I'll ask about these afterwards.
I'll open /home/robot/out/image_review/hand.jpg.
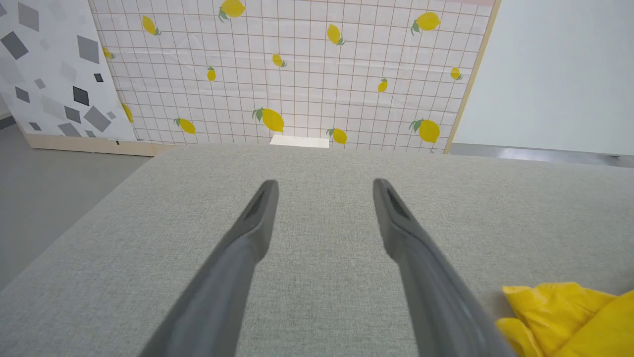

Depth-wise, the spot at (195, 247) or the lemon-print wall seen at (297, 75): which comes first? The spot at (195, 247).
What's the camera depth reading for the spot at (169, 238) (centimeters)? ~23.4 cm.
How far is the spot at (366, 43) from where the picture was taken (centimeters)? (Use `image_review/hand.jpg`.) ~73.9 cm.
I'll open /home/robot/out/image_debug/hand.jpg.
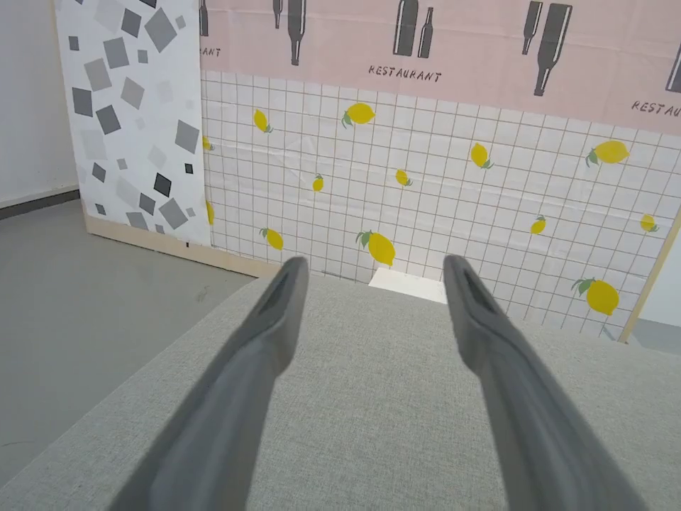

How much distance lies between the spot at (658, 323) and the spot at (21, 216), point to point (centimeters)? ~226.3 cm.
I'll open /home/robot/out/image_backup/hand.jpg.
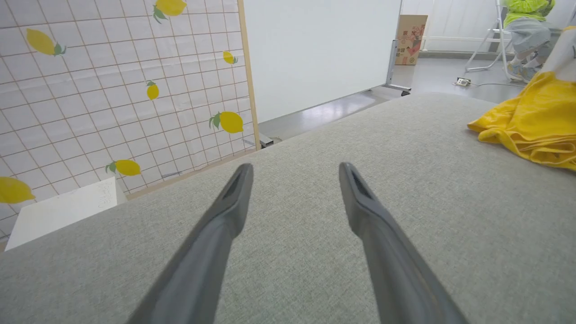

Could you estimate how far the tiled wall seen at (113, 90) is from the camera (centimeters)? ~52.5 cm.
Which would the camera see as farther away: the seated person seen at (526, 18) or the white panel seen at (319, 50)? The seated person.
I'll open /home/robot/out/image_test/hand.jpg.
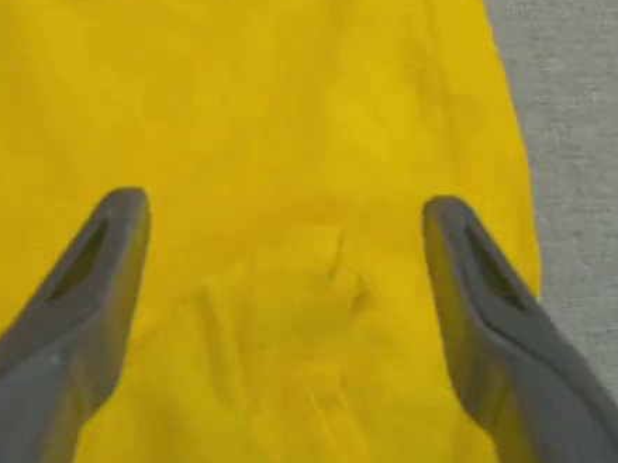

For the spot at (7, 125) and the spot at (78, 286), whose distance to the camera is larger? The spot at (7, 125).
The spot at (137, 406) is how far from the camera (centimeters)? ~13.6 cm.
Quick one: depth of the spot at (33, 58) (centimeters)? ~19.2 cm.
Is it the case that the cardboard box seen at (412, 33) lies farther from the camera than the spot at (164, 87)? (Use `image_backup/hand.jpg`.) Yes.
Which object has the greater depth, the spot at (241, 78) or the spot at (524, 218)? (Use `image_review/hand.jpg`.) The spot at (241, 78).
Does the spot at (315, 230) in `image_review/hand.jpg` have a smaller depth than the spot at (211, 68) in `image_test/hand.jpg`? No.
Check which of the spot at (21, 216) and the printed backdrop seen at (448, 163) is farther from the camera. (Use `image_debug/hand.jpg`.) The spot at (21, 216).
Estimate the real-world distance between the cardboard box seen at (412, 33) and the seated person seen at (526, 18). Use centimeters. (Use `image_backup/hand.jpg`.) ~95.5 cm.
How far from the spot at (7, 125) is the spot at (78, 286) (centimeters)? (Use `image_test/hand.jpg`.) ~11.5 cm.
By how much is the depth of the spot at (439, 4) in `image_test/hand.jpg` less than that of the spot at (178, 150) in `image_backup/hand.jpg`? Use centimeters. 49.6 cm.
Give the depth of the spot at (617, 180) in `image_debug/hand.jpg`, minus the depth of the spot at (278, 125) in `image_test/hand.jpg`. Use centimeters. 53.7 cm.
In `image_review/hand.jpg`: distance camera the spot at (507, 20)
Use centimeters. ~79.5 cm.
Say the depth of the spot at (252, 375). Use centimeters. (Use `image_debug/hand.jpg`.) ~7.3 cm.
